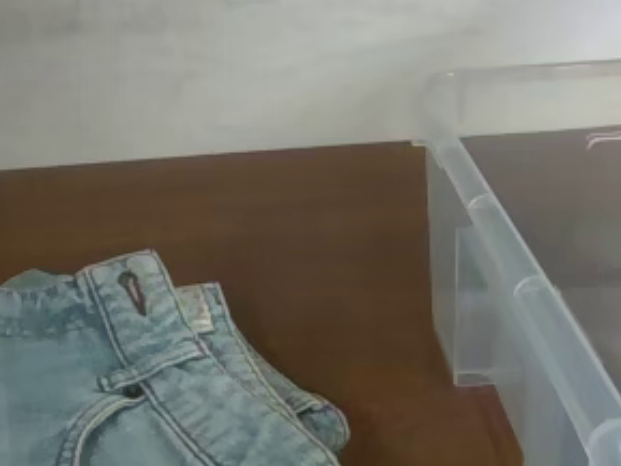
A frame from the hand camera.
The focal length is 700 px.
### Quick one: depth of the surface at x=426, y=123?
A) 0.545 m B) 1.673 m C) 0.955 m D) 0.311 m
D

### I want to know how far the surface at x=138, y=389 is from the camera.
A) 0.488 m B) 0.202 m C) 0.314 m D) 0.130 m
C

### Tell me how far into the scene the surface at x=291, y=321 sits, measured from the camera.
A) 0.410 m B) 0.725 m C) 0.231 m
A

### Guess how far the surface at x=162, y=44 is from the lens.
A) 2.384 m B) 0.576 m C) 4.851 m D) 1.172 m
B

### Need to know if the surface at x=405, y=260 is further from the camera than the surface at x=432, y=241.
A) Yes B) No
A

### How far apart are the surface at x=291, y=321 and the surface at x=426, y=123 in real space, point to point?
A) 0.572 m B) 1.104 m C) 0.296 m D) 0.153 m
D

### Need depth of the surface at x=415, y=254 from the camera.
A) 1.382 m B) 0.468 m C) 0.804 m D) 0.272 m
B

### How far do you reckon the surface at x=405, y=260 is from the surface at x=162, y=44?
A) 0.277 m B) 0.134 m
A

